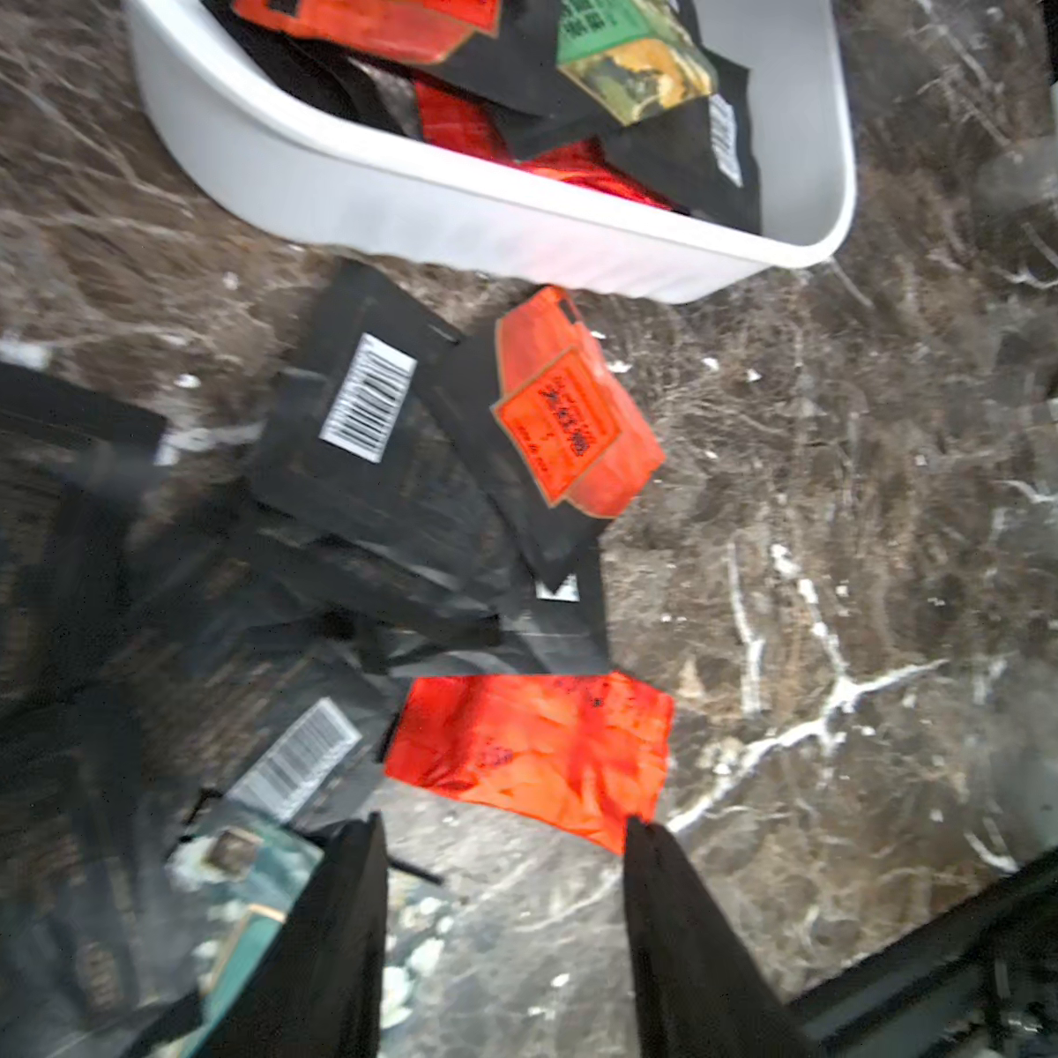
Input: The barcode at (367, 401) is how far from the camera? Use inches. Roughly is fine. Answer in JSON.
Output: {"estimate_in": 7}
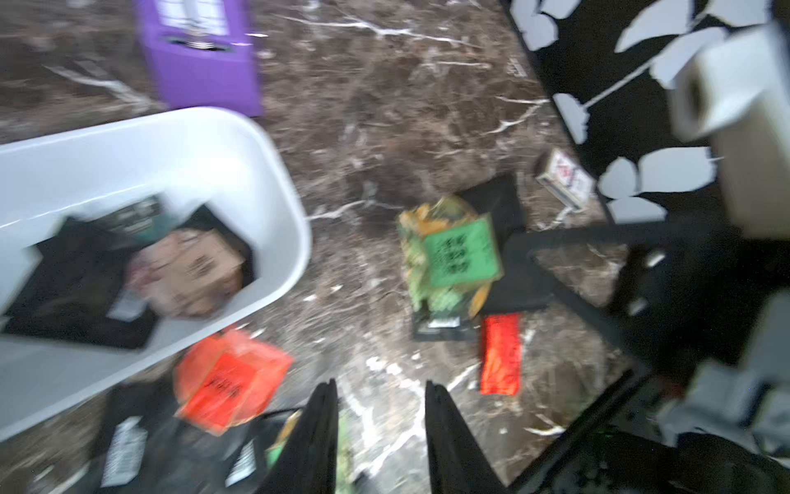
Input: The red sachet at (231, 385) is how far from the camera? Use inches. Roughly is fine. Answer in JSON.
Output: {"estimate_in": 9}
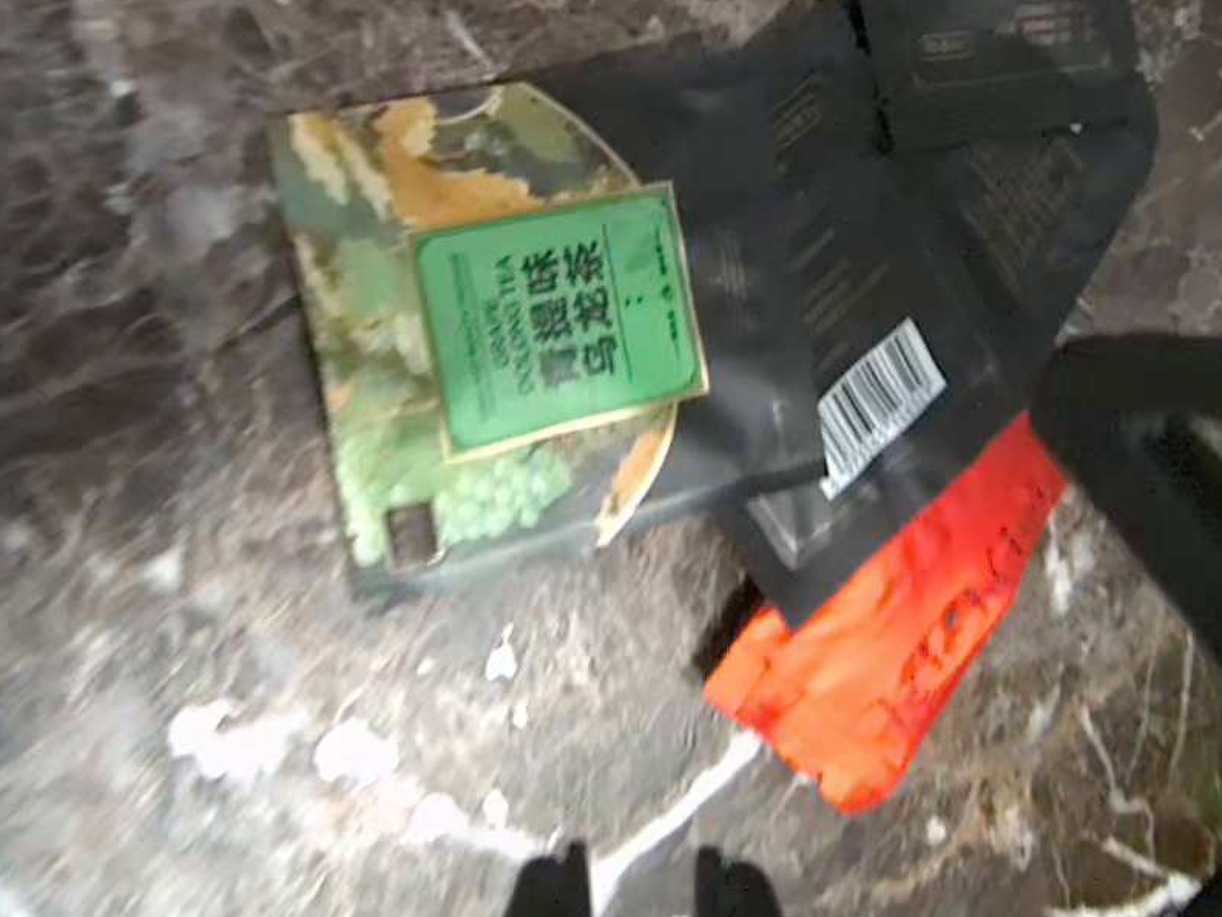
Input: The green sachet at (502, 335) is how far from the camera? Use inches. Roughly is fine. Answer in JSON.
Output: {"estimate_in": 7}
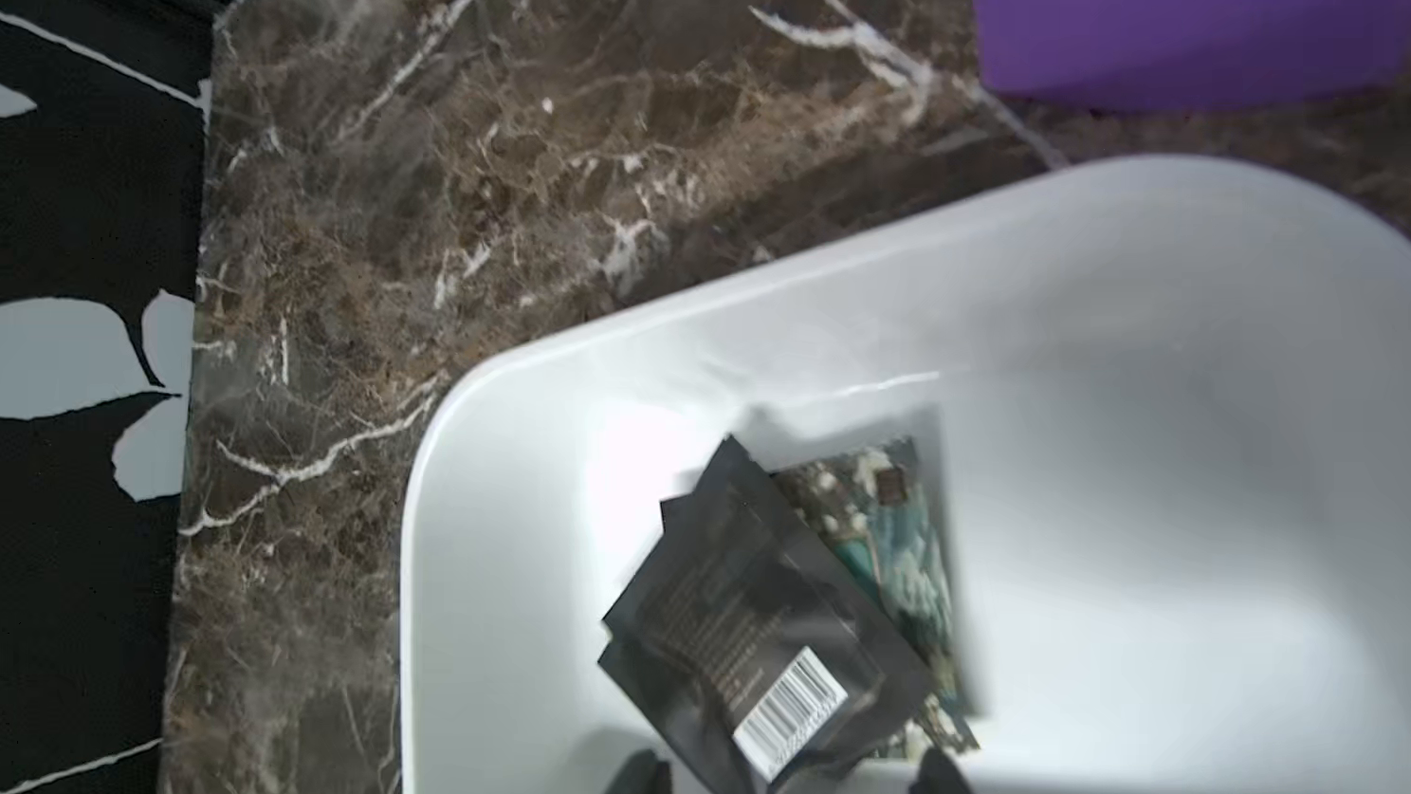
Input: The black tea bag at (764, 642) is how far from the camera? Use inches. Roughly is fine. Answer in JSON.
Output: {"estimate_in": 7}
